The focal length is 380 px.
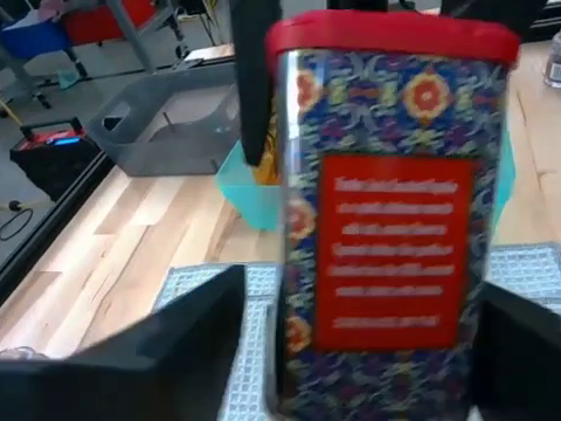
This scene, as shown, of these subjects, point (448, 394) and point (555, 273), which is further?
point (555, 273)

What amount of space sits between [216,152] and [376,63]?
0.409 m

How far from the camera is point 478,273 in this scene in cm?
7.1

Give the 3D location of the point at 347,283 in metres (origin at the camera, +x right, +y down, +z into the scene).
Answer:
(0.013, 0.014, 0.072)

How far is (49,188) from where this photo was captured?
208.4cm

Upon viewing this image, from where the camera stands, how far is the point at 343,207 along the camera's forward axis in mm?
70

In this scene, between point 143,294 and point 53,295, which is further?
point 53,295

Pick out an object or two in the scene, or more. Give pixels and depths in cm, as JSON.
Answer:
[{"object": "red-lidded box", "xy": [386, 211], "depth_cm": 7.0}]

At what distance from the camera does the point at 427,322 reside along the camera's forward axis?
0.073m

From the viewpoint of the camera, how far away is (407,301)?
0.072 meters

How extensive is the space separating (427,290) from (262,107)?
0.191ft

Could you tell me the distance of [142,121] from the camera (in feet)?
1.897

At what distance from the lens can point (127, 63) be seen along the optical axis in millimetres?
3643

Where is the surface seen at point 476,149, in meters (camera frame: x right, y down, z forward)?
(0.036, -0.011, 0.066)

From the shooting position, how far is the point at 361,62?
6.5 centimetres

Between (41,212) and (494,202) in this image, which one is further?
(41,212)

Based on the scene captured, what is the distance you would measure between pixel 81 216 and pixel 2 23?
360.3cm

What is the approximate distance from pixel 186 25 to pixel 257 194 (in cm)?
373.4
